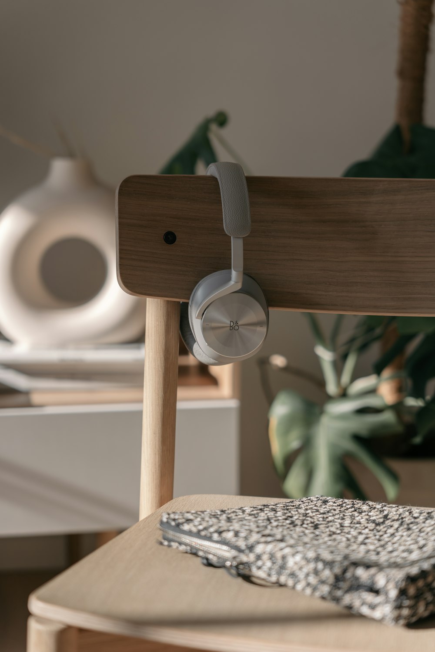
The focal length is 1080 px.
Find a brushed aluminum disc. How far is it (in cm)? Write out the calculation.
Location: (235, 324)
Opposite edges: (205, 341), (262, 309)
Size in pixels = √((262 - 205)² + (341 - 309)²) = 65 px
True size ≈ 6.3 cm
Distance from the camera = focal length · true size / size in pixels = 1080 · 6.3 / 65 = 104.7 cm
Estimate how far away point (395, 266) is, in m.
1.13
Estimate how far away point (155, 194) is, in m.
1.09
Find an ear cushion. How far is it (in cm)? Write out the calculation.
Location: (191, 337)
Opposite edges: (181, 303), (205, 364)
Size in pixels = √((205 - 181)² + (364 - 303)²) = 66 px
True size ≈ 6.6 cm
Distance from the camera = focal length · true size / size in pixels = 1080 · 6.6 / 66 = 108.0 cm
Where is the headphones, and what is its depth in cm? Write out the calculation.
Location: (227, 291)
Opposite edges: (221, 364), (236, 164)
Size in pixels = √((236 - 221)² + (364 - 164)²) = 201 px
True size ≈ 19.1 cm
Distance from the camera = focal length · true size / size in pixels = 1080 · 19.1 / 201 = 102.6 cm
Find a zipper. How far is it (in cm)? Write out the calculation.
Location: (199, 543)
Opposite edges: (160, 527), (234, 557)
Size in pixels = √((234 - 160)² + (557 - 527)²) = 80 px
True size ≈ 6.8 cm
Distance from the camera = focal length · true size / size in pixels = 1080 · 6.8 / 80 = 91.8 cm
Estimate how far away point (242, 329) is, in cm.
103.4
